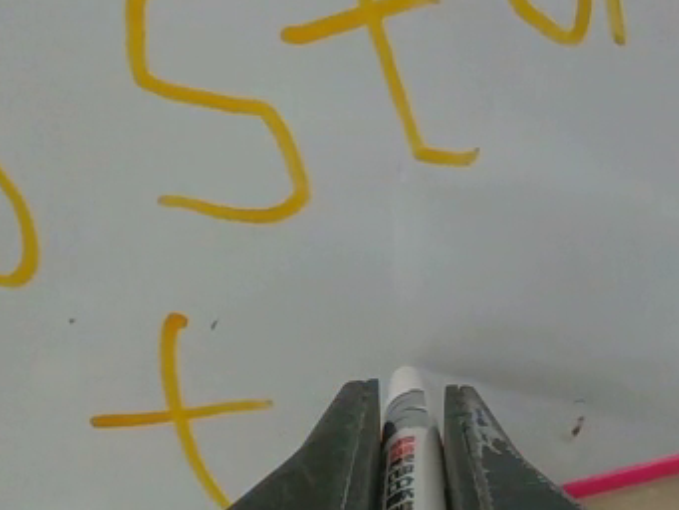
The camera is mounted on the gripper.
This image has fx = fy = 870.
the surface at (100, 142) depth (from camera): 18cm
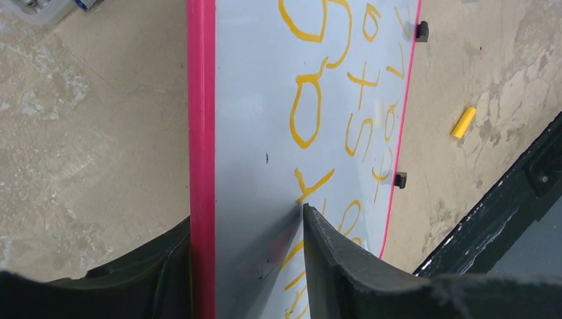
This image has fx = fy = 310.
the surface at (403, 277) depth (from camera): 7cm
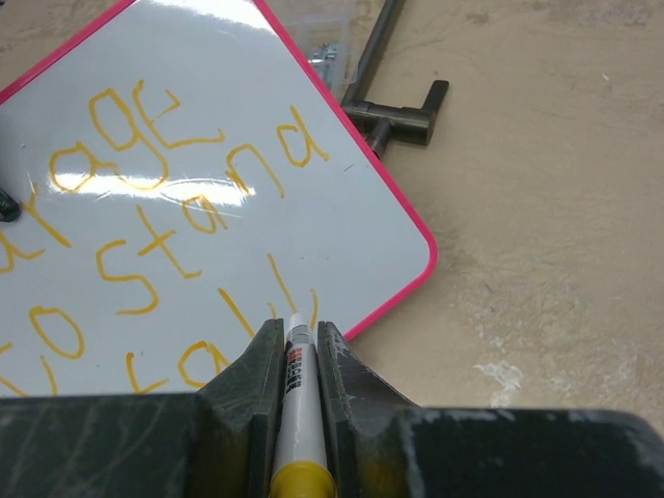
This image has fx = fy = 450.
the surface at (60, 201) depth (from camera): 30cm
